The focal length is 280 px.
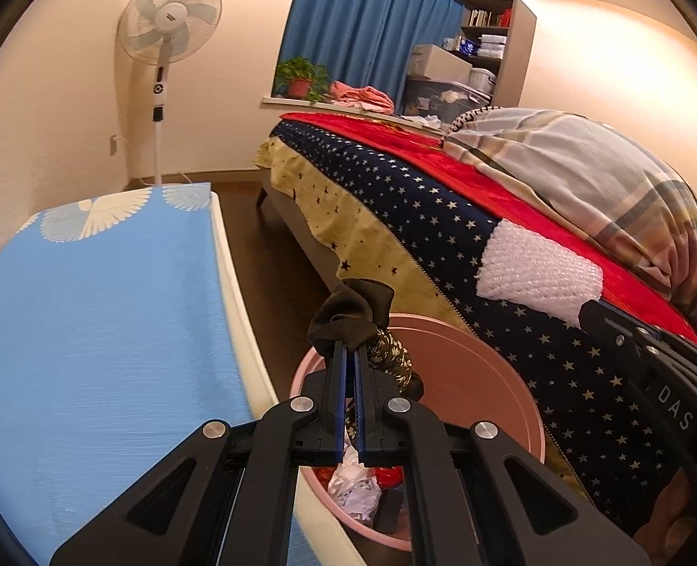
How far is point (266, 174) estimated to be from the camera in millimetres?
1069

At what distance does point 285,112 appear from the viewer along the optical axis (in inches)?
52.68

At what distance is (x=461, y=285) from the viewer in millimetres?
322

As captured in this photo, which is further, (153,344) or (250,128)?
(250,128)

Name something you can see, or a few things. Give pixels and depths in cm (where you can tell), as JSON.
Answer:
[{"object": "black floral scrunchie", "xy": [356, 312], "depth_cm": 13.3}, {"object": "blue ironing board", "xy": [100, 310]}, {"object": "pink trash bin", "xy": [479, 374], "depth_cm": 29.8}]

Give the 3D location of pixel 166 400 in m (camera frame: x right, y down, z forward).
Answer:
(-0.139, 0.089, 0.168)

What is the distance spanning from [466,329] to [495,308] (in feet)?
0.164

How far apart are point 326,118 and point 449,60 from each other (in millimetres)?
1973

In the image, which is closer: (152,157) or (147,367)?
(147,367)

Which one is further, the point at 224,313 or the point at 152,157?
the point at 152,157

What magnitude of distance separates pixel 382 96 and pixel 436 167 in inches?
61.01

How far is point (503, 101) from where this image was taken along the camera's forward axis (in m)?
1.868

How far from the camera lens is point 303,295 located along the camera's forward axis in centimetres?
86.2

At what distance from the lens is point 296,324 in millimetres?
762

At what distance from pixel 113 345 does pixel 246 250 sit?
2.748 feet

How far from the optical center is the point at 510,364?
0.900ft

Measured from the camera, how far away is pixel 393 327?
0.316m

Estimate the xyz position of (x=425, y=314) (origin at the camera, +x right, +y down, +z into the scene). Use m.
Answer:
(0.106, 0.043, 0.375)
